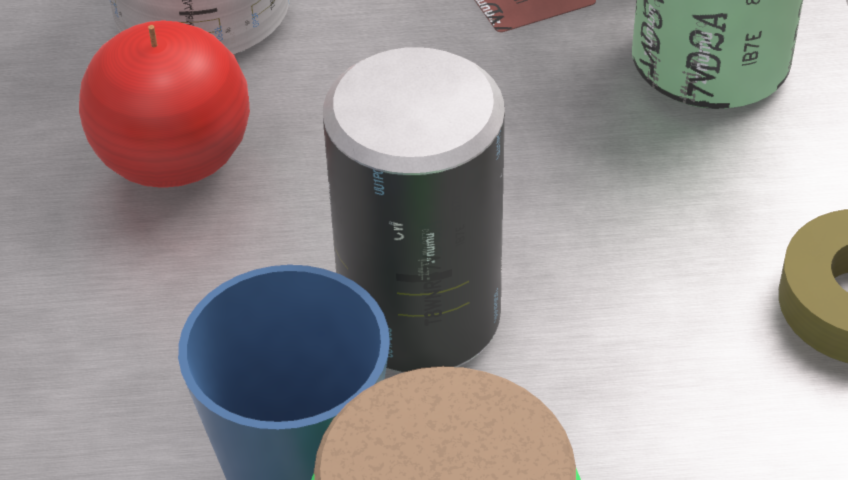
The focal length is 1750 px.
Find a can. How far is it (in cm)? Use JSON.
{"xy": [420, 199], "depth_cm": 62.2}
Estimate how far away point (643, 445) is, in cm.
67.5
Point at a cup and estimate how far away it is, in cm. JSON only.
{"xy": [279, 365], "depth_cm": 65.5}
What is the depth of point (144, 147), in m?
0.732
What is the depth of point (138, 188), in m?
0.775
